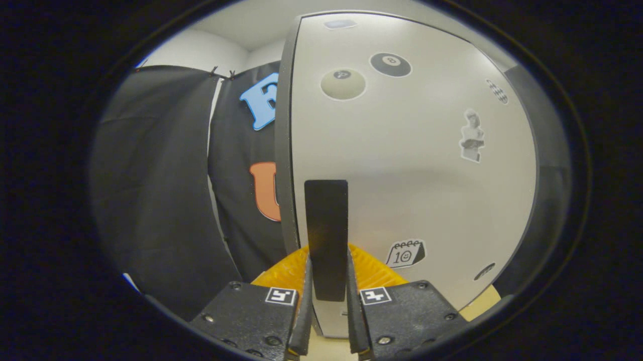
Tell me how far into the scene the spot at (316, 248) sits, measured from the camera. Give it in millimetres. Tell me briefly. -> Relative to the camera, the spot at (316, 248) sits at a depth of 130 millimetres.
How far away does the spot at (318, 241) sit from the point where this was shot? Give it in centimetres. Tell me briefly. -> From the lens, the spot at (318, 241) is about 13.0 centimetres away.
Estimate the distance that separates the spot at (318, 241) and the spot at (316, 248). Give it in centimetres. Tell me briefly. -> As the crow flies, the spot at (318, 241) to the spot at (316, 248) is 0.9 centimetres.
